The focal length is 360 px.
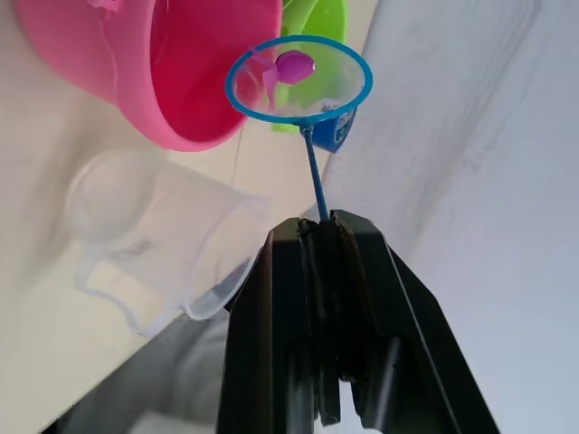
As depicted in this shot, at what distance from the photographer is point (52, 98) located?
7.59 inches

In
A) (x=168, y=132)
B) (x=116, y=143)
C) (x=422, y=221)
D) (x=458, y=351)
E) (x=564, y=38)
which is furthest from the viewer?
(x=422, y=221)

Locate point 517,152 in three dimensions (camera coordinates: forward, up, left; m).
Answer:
(0.668, 0.118, -0.434)

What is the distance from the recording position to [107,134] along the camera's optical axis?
233 millimetres

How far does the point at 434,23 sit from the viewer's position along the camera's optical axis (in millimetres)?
669

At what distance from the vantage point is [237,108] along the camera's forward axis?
19.1 centimetres

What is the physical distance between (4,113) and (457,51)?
723 millimetres

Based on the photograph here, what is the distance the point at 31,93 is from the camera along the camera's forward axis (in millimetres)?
181

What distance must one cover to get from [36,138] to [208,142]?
10.0 centimetres

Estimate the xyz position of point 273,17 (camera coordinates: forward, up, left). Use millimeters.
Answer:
(201, 112, 9)

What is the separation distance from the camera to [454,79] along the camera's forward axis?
26.98 inches

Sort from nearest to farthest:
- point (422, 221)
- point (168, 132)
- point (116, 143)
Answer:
point (168, 132) → point (116, 143) → point (422, 221)

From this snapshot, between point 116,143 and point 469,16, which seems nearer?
point 116,143

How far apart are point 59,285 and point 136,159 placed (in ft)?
0.349

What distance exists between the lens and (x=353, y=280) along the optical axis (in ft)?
0.214

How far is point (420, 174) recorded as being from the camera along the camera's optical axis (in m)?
0.779

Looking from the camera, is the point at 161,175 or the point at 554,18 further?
the point at 554,18

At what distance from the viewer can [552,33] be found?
59.8 cm

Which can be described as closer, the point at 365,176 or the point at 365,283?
the point at 365,283

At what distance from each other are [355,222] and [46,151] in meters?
0.206

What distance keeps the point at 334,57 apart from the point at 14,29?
158 millimetres

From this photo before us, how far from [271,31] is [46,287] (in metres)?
0.228

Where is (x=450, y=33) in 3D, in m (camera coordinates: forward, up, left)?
(0.662, 0.341, -0.304)
